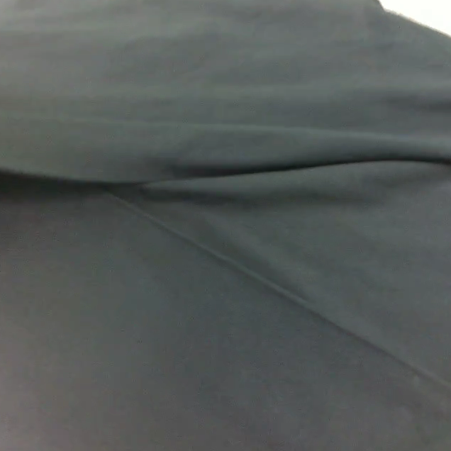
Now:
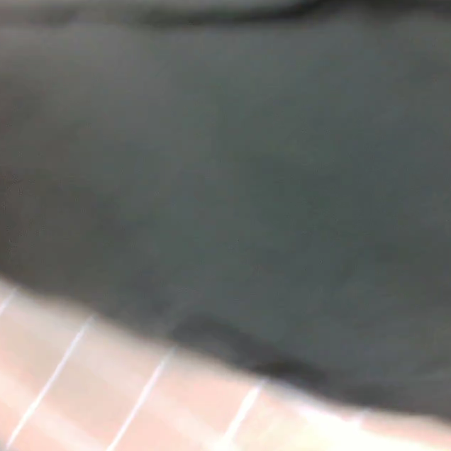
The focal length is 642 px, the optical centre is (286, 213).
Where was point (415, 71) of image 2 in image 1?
[191, 273]
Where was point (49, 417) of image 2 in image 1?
out of view
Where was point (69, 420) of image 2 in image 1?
out of view
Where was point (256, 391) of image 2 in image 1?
out of view
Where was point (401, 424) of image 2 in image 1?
out of view
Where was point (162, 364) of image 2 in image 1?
out of view
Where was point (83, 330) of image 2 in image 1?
out of view
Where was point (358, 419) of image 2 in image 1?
out of view
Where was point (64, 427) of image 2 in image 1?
out of view
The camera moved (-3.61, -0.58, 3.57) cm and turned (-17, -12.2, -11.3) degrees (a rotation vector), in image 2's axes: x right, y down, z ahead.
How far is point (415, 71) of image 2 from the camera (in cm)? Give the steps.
Match in image 1: (191, 273)
Lens distortion: small
Corrected for the turn = (191, 273) rotated by (17, 12.2, 11.3) degrees = (337, 75)
Shift in x = 337 − 415 = -78 px
Pixels from centre = 337 − 286 = 51 px
Depth = (focal length × move right − pixels from centre × move ahead) / shift = (642 × (-3.61) − 51 × 3.57) / (-78) = (-2317.62 − 182.07) / (-78) = -2499.69 / (-78) = 32.0 cm
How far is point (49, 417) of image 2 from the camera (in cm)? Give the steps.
Match in image 1: out of view, so can't triangulate
Depth by eye ≈ 33.1 cm
